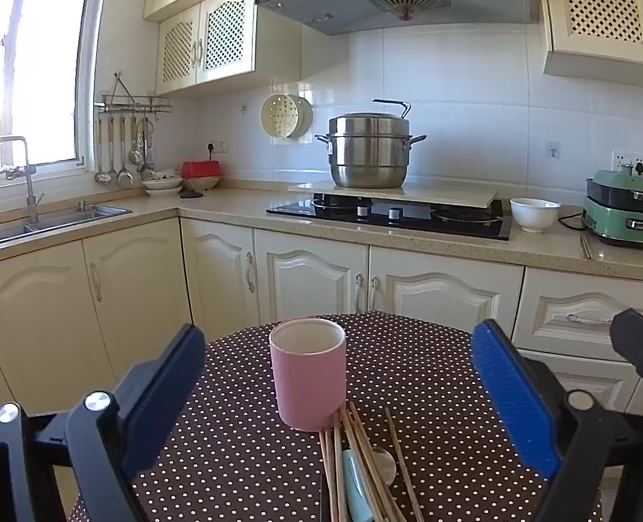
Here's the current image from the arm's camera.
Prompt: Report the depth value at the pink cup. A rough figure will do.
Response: about 36 cm

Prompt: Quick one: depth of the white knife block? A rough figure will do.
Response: white knife block not found

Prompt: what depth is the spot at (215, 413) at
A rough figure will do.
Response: about 40 cm

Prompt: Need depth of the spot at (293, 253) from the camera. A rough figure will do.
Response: about 110 cm

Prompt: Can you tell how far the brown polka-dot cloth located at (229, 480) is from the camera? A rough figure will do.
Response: about 30 cm

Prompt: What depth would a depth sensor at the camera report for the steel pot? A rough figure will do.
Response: about 110 cm

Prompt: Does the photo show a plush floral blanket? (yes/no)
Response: no

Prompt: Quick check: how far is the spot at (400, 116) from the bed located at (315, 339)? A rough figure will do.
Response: not in the image

